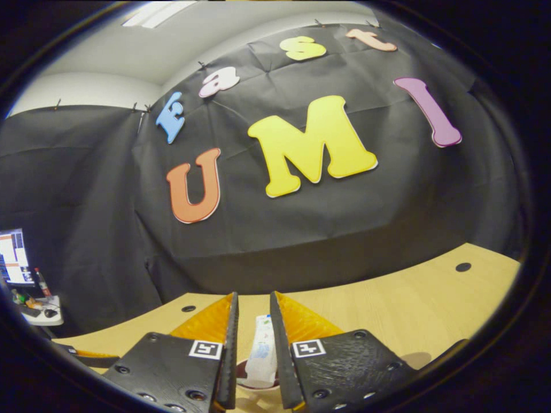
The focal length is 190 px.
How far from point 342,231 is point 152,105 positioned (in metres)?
1.533

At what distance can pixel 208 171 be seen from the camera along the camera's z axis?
2.263 feet

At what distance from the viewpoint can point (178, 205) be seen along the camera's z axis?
0.735m

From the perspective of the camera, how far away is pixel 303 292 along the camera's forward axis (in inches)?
20.32

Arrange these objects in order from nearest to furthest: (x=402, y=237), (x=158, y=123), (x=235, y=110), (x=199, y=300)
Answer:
(x=402, y=237)
(x=199, y=300)
(x=235, y=110)
(x=158, y=123)

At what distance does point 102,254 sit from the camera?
0.604 metres

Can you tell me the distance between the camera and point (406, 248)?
1.413 feet

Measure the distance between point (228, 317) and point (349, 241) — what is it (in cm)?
47.3

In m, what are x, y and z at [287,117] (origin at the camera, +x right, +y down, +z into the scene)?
(0.051, -0.355, 0.581)

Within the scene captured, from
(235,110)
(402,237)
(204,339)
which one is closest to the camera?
(204,339)

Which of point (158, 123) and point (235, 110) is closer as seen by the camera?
point (235, 110)

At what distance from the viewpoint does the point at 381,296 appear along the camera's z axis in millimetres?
341

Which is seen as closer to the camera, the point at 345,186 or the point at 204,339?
the point at 204,339

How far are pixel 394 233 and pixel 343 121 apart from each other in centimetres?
41.5

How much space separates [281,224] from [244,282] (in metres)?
0.274

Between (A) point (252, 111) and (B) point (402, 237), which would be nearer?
(B) point (402, 237)

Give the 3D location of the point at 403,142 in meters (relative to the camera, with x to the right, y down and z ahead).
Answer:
(0.387, -0.214, 0.413)

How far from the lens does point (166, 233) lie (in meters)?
0.748

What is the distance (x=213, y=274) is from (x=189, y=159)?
1.882ft

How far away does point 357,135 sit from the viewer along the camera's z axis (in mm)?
485

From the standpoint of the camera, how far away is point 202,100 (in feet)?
2.420

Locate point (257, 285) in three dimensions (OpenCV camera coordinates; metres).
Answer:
(-0.055, 0.313, 0.582)

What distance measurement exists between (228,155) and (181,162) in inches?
10.85
